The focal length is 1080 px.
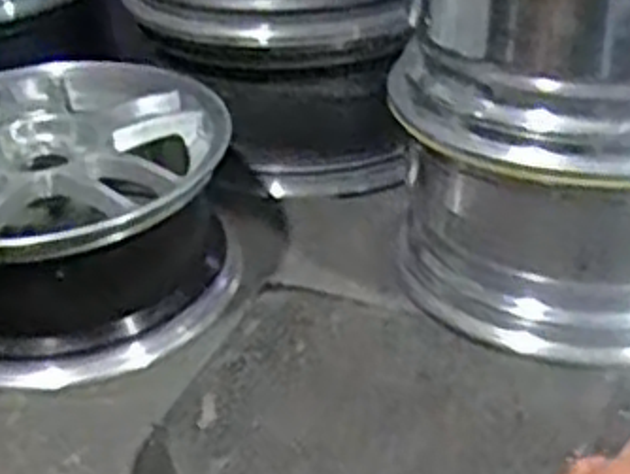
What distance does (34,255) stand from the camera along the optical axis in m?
1.18

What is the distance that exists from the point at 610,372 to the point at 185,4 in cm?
82.4

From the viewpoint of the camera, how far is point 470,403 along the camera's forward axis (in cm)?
112.9

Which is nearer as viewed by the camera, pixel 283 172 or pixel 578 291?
pixel 578 291

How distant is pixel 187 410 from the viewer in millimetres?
1151

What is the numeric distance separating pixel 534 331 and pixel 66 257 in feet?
1.82

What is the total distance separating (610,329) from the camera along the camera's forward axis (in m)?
1.23

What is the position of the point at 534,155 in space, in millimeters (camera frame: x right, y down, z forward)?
(241, -89, 1218)

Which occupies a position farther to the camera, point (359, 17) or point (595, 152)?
point (359, 17)

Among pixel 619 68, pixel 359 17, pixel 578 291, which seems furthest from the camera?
pixel 359 17

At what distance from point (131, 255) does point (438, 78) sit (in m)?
0.40

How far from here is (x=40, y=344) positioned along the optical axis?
4.055 feet

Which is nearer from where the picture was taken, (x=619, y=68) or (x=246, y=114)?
(x=619, y=68)

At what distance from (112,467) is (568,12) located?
2.141ft

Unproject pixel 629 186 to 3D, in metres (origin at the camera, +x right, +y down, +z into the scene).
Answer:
(0.326, -0.053, 1.161)

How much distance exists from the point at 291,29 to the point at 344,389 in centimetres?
56.6

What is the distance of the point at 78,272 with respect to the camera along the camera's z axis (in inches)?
47.82

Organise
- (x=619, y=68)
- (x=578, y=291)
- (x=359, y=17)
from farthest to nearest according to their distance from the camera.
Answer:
(x=359, y=17) → (x=578, y=291) → (x=619, y=68)

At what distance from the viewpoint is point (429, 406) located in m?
1.13

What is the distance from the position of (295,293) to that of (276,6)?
17.70 inches

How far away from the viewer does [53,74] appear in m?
1.43

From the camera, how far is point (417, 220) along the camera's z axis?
1.34 m

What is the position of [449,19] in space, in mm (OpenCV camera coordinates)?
(142, -230, 1164)
